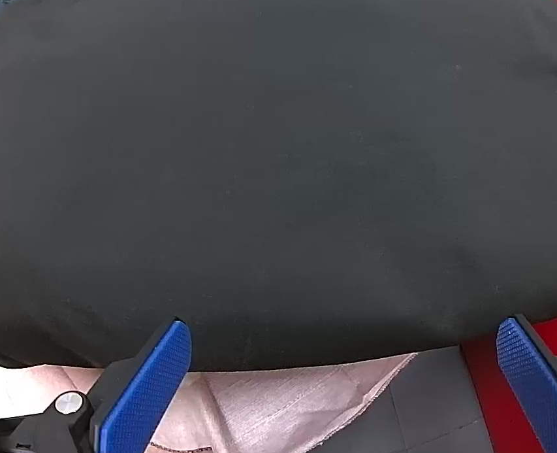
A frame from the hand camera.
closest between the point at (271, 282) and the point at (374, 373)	The point at (271, 282).
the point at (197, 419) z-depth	15.7 inches.
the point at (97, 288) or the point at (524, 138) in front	The point at (97, 288).
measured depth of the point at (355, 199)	8.3 inches.
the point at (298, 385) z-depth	17.9 inches.
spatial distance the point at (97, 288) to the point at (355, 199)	5.6 inches.
